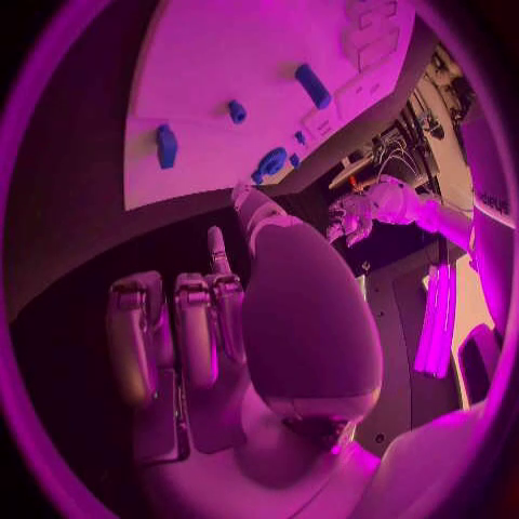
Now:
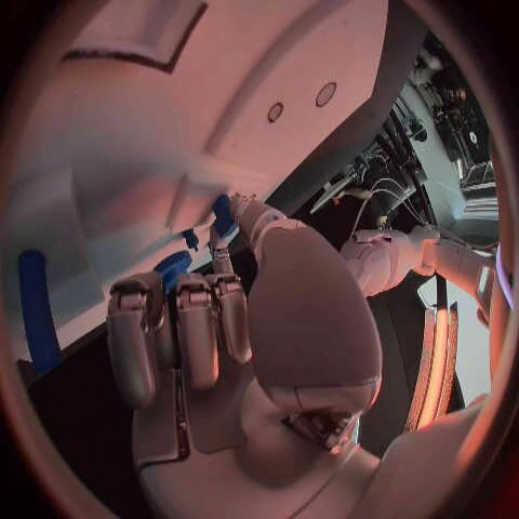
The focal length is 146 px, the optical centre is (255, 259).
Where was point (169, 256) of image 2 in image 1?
[280, 147]
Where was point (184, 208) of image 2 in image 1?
[316, 113]
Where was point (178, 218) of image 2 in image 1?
[311, 118]
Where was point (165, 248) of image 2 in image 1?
[286, 137]
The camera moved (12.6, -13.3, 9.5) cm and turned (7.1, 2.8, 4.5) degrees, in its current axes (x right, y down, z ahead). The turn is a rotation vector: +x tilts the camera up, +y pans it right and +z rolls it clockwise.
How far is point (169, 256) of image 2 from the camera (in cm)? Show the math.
Same point in image 1: (280, 147)
Lens distortion: too large to triangulate
Estimated depth ≈ 15.9 cm
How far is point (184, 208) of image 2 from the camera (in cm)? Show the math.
Same point in image 1: (316, 113)
Lens distortion: too large to triangulate
Estimated depth ≈ 10.1 cm
